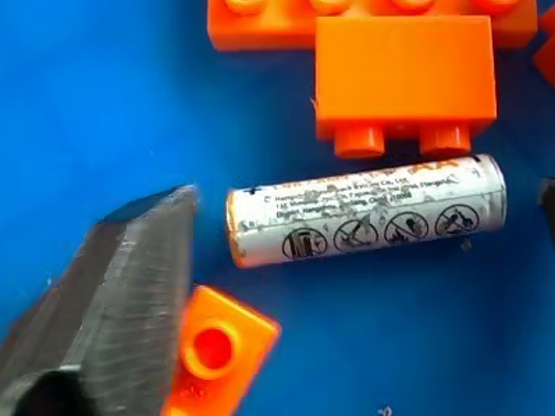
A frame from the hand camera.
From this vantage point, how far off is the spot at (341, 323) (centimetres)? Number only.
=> 10.1
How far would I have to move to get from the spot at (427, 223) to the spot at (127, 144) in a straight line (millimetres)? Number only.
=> 58
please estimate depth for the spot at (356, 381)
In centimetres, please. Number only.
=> 9.9
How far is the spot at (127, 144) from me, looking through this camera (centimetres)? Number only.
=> 10.7
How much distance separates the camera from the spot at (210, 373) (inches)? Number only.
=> 3.6
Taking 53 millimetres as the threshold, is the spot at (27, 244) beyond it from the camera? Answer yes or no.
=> yes
